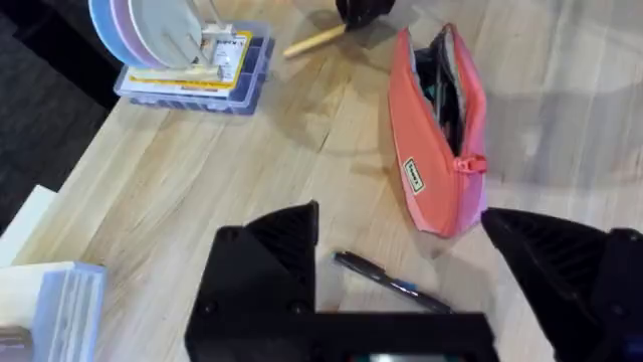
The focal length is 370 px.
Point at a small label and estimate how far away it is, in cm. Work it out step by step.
Position in the image: (414, 177)
Opposite edges: (406, 161), (420, 191)
Size in pixels = √((420 - 406)² + (191 - 161)²) = 33 px
Actual size ≈ 3.7 cm
Depth = focal length × actual size / size in pixels = 370 × 3.7 / 33 = 41.5 cm
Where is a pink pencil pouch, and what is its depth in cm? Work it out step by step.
Position in the image: (436, 92)
Opposite edges: (394, 137), (483, 126)
Size in pixels = √((483 - 394)² + (137 - 126)²) = 90 px
Actual size ≈ 9.6 cm
Depth = focal length × actual size / size in pixels = 370 × 9.6 / 90 = 39.5 cm
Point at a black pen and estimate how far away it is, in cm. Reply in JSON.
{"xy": [352, 260], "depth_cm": 39.3}
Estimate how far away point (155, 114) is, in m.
0.516
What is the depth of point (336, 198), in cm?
43.1
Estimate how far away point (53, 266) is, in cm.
39.6
